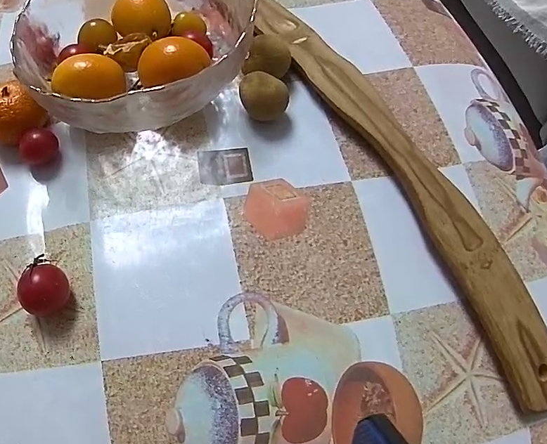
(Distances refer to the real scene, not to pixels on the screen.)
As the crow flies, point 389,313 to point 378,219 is 0.044 meters.
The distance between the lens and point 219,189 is 0.201 meters.
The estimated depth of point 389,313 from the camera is 0.183 meters.
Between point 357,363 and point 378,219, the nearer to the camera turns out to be point 357,363.
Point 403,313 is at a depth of 0.184 meters.
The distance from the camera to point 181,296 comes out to 0.177 meters.
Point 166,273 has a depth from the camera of 0.181 meters.
